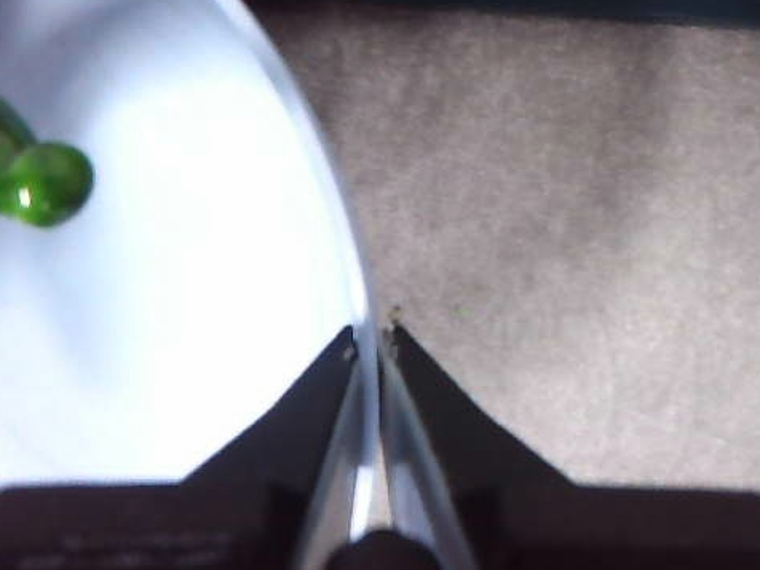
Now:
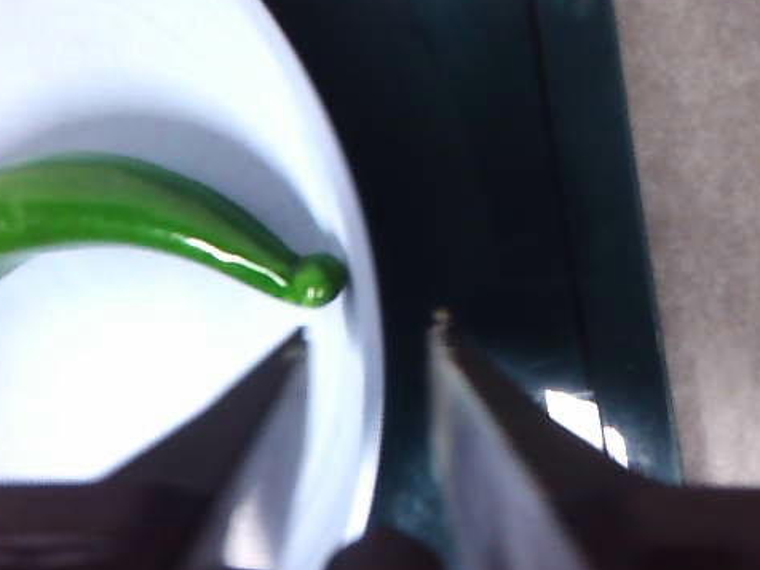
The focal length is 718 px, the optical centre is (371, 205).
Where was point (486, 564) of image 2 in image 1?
on the gripper
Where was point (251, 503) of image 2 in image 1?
on the gripper
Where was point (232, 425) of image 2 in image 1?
on the gripper
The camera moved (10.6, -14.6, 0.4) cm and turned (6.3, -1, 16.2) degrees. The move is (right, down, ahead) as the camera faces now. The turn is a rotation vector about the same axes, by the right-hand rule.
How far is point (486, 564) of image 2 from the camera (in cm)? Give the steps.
Match in image 1: it moves with the camera, so can't triangulate
Estimated depth ≈ 9.5 cm
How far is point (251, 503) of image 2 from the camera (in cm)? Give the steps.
Match in image 1: it moves with the camera, so can't triangulate
Estimated depth ≈ 8.6 cm
